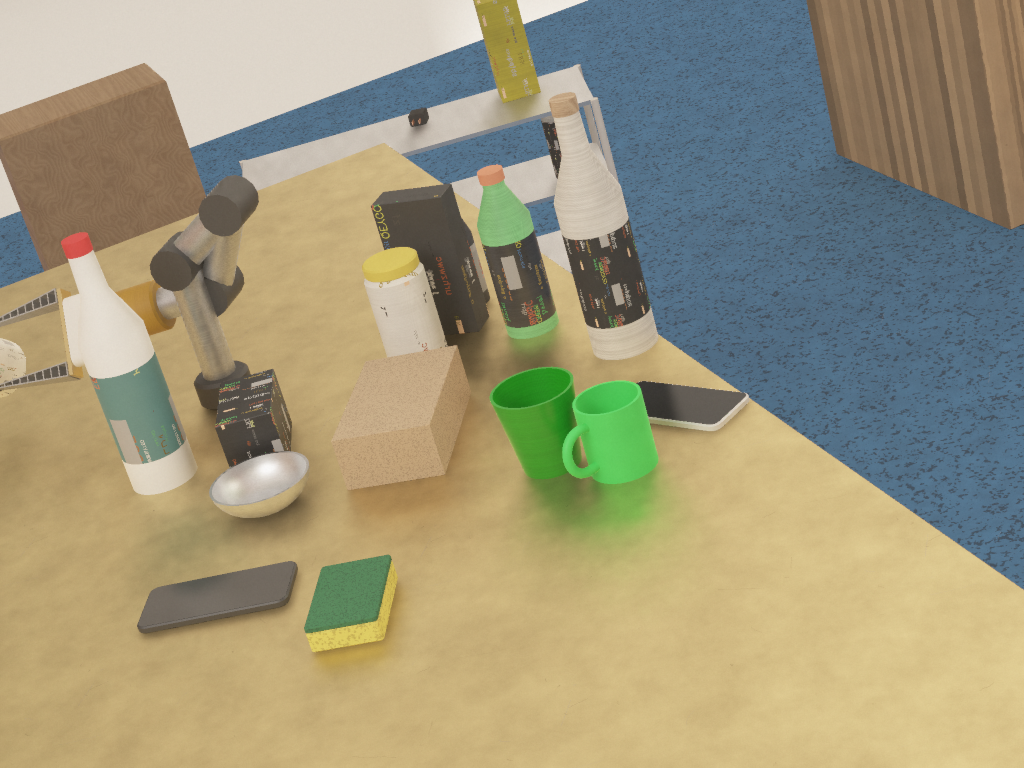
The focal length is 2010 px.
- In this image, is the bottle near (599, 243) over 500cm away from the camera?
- no
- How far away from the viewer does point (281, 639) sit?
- Approximately 191cm.
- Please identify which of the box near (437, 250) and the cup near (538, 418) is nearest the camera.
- Going with the cup.
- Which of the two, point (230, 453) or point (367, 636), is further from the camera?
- I'd go with point (230, 453).
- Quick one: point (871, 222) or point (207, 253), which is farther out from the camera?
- Point (871, 222), by depth.
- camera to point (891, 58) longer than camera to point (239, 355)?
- yes
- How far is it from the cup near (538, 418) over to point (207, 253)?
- My estimate is 54cm.
